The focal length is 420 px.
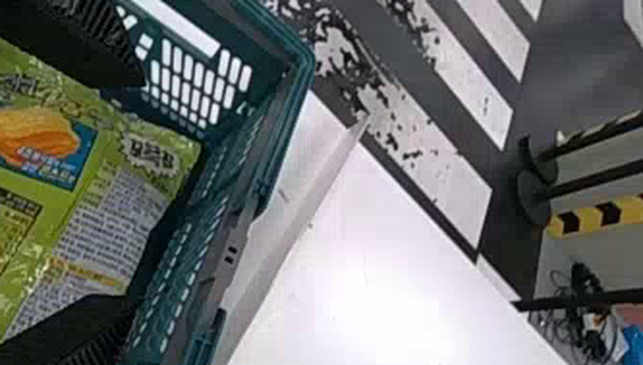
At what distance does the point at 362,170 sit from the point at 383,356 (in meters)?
0.208

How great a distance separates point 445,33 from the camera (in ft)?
7.991

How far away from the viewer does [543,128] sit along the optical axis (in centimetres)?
285.9

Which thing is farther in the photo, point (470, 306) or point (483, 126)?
point (483, 126)

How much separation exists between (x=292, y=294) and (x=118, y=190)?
188 millimetres

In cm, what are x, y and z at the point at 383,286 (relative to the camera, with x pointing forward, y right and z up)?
(46.9, 6.8, -11.6)

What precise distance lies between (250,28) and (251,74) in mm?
44

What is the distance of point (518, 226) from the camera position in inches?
88.03

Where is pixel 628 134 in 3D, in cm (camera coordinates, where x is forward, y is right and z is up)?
(254.3, 177.1, 27.9)

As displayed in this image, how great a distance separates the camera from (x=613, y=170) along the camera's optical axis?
2066 mm

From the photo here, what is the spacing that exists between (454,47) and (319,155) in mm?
2239

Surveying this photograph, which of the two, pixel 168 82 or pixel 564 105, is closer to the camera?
pixel 168 82

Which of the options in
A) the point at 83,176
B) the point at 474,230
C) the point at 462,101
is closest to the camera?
the point at 83,176

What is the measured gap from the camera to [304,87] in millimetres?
266

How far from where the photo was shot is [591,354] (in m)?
2.223

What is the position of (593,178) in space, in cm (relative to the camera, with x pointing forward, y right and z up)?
(212.4, 132.1, 1.8)

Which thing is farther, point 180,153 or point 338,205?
point 338,205

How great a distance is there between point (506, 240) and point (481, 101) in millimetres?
811

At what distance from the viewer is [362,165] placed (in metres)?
0.510

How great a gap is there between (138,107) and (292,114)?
0.537 feet

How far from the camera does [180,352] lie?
17.6 centimetres

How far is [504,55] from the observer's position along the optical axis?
2.855m

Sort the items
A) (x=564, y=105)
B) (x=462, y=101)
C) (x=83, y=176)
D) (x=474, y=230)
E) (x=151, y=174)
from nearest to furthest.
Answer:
1. (x=83, y=176)
2. (x=151, y=174)
3. (x=474, y=230)
4. (x=462, y=101)
5. (x=564, y=105)
